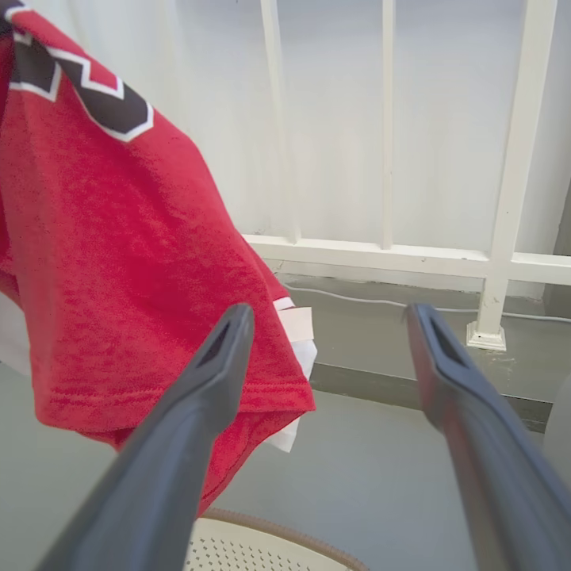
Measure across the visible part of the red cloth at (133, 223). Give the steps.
Physical span: about 10.8 cm
Endpoints: (21, 308), (207, 169)
Apparent span = sqrt((207 - 21)^2 + (308 - 169)^2) = 232 px
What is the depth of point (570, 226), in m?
0.824
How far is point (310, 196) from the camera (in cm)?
106.1
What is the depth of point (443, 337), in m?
0.097
